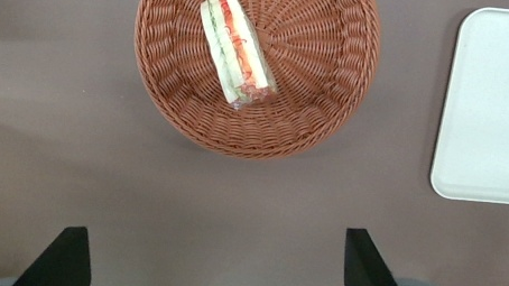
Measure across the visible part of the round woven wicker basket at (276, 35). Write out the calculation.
Real size ~ 29.0 cm
Opposite edges: (136, 35), (379, 35)
Size in pixels = 379 - 136 = 243 px
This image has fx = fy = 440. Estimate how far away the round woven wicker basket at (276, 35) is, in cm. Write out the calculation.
Depth = focal length * real size / size in pixels = 440 * 29.0 / 243 = 52.5 cm
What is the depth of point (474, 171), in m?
0.606
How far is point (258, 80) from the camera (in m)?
0.460
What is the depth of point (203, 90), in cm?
57.8
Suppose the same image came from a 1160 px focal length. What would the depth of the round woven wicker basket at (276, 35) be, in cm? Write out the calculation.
Depth = focal length * real size / size in pixels = 1160 * 29.0 / 243 = 138.4 cm
